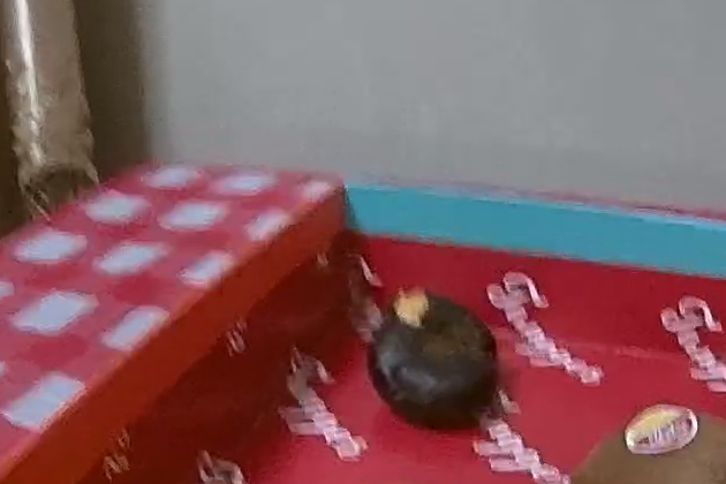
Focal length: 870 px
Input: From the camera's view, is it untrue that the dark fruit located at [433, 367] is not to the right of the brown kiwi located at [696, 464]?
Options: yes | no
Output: no
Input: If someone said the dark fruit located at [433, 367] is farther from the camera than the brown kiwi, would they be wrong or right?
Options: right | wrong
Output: right
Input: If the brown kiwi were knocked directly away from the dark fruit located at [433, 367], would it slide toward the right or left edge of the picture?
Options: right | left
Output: right
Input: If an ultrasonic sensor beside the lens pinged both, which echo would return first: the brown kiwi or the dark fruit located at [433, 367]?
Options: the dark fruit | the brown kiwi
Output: the brown kiwi
